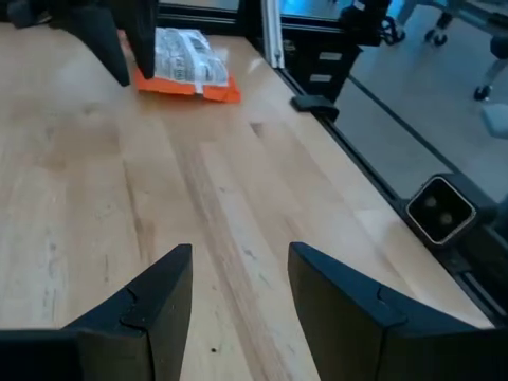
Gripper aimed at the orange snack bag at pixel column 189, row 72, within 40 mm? Nope
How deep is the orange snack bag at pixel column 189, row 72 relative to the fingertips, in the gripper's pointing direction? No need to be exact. About 30 cm
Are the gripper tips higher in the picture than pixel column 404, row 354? Yep
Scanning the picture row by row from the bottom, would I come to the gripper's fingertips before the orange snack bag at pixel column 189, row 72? Yep
